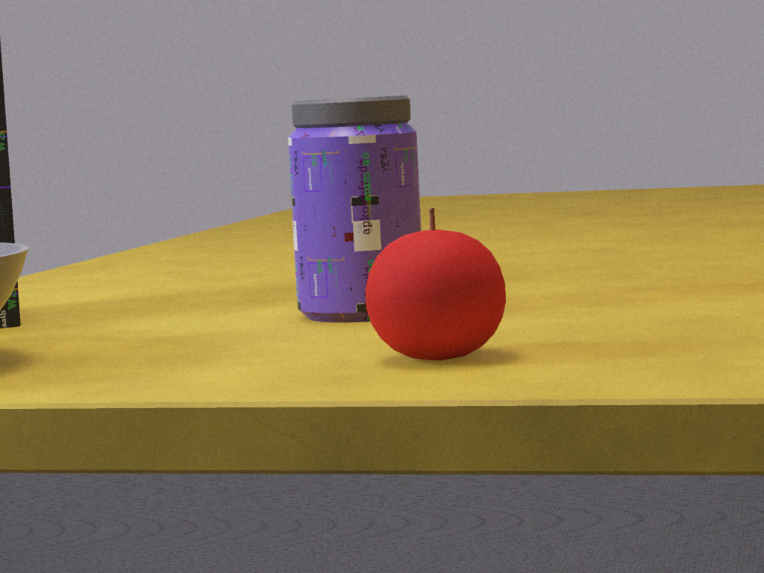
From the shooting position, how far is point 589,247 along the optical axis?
1.344 meters

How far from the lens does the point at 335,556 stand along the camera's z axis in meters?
3.769

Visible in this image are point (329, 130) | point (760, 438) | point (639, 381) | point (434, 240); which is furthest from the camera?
point (329, 130)

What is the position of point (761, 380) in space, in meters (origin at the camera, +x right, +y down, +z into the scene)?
(0.152, 0.038, 0.715)

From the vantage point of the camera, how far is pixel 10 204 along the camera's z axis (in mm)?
1012

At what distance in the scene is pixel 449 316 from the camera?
78.3 centimetres

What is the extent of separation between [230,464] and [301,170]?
272 millimetres

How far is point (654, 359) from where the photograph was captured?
78.2cm

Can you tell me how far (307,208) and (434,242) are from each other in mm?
182

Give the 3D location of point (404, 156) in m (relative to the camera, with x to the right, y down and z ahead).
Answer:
(0.012, -0.070, 0.962)

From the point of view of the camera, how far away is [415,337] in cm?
78.9

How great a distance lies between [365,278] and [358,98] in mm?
96

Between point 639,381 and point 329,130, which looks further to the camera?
point 329,130

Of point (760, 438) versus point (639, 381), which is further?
point (639, 381)

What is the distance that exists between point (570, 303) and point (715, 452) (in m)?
0.326

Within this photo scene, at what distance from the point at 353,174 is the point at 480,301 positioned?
18.5 centimetres

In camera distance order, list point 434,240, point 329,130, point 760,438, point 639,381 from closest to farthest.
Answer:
point 760,438, point 639,381, point 434,240, point 329,130

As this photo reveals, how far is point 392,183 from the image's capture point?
95.7 centimetres

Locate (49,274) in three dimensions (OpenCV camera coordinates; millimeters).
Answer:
(-251, -9, 1343)

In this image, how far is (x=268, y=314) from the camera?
3.346 ft

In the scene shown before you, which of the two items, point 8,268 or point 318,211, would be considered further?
point 318,211

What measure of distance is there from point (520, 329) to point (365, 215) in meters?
0.110

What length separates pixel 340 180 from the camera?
0.951 m
